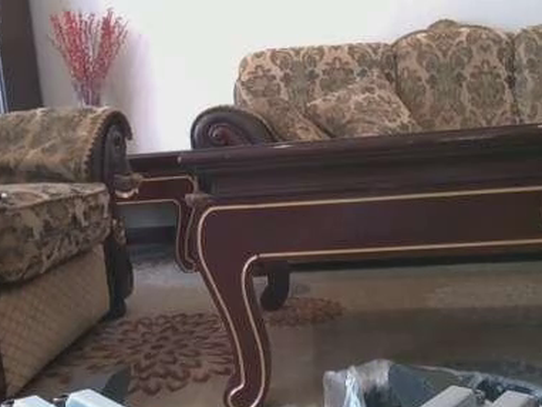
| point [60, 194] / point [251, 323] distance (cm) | 56 |
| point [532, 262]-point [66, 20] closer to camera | point [532, 262] |
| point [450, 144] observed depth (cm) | 96 |
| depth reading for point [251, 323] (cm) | 104 |
